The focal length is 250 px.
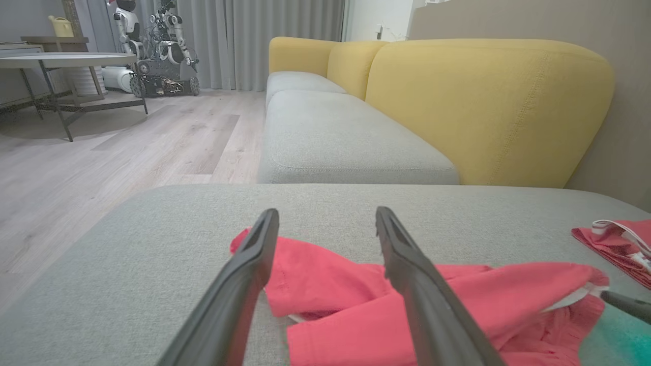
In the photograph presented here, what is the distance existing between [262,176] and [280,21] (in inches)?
129.97

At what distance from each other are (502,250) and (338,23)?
374.2cm

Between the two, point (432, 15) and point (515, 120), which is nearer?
point (515, 120)

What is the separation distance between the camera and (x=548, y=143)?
0.62m

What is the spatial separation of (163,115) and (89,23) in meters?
2.02

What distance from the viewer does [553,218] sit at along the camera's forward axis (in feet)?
1.31

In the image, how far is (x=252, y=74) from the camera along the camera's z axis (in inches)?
132.40

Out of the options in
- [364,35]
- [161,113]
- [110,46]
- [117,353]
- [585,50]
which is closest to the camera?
[117,353]

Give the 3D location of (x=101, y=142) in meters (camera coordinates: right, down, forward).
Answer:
(-1.356, -0.310, 1.456)

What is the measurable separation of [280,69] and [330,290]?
2.88m

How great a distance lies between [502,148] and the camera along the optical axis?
2.102ft

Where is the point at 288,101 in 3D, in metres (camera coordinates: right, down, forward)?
(-0.174, -0.428, 1.152)

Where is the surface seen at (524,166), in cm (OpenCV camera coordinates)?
(53.3, -7.2, 64.9)

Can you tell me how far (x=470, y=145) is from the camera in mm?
722

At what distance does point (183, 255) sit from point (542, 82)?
0.80 m

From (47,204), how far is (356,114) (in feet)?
4.14

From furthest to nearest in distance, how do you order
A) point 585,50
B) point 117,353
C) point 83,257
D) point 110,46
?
point 110,46 → point 585,50 → point 83,257 → point 117,353

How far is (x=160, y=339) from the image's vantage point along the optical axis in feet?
0.65

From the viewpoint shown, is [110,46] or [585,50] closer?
[585,50]

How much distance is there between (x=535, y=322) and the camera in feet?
0.70

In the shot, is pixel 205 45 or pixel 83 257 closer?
pixel 83 257

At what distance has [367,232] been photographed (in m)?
0.33

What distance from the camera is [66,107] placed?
168.4cm
